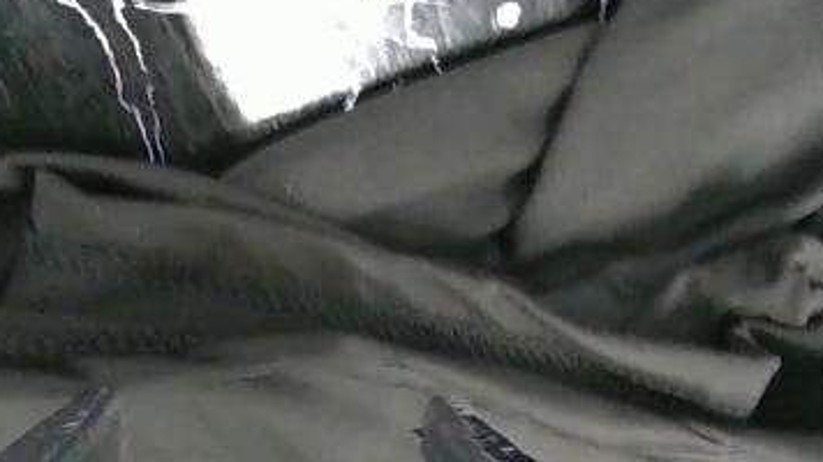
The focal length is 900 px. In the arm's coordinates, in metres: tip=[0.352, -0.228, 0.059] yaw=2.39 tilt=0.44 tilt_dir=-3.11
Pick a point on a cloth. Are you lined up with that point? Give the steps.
Cloth: at (646, 234)
Going straight down, the gripper lands at: (248, 348)
Offset right in the image ≈ 0.090 m
Offset up in the image ≈ 0.005 m
Image right, in the arm's axes = (cos(yaw), sin(yaw)) = (cos(2.39), sin(2.39)) = (-0.731, 0.683)
Image up, in the arm's axes = (-sin(yaw), cos(yaw)) = (-0.683, -0.731)
Move = offset right × image right + offset up × image up = 0.090 × (-0.731, 0.683) + 0.005 × (-0.683, -0.731) = (-0.069, 0.058) m
Target = tip + move = (0.352, -0.228) + (-0.069, 0.058) = (0.283, -0.170) m
Distance to move = √((-0.069)² + 0.058²) = 0.090 m
Lined up (within 0.02 m)? 0.090 ≥ 0.02, so no
